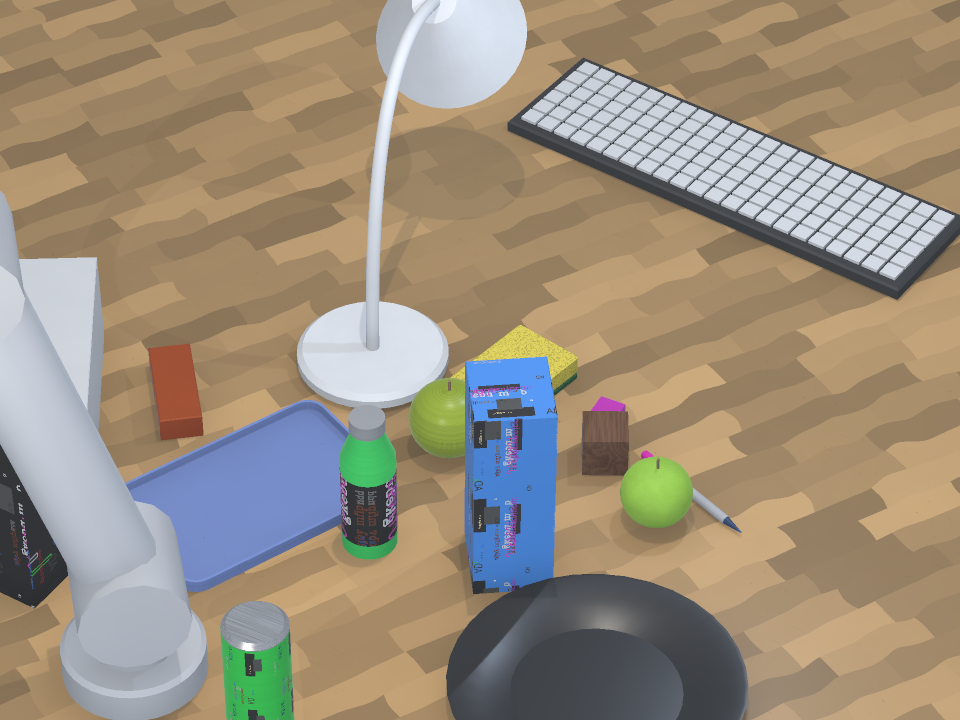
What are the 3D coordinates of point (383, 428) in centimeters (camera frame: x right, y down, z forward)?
(-7.8, 5.6, 269.2)

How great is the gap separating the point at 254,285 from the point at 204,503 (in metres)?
0.292

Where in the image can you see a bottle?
[368,486]

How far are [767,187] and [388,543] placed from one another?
0.587 meters

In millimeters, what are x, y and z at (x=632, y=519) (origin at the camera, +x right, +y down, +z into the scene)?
(128, 134, 2788)

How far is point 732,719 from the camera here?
8.576 ft

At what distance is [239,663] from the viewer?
2522 mm

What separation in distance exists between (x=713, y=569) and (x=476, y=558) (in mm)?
204

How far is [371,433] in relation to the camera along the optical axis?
268.5 cm

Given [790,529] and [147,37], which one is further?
[147,37]

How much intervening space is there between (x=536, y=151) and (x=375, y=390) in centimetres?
39.3

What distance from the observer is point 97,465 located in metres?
2.489

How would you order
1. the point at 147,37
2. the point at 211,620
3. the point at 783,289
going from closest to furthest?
1. the point at 211,620
2. the point at 783,289
3. the point at 147,37

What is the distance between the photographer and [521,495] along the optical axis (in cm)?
266.7

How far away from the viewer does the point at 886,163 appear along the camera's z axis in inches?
124.96

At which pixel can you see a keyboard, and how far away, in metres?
(739, 177), 3.129 metres

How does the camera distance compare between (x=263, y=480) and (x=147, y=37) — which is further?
(x=147, y=37)

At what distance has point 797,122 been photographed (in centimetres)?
322.2

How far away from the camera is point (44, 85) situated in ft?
10.700
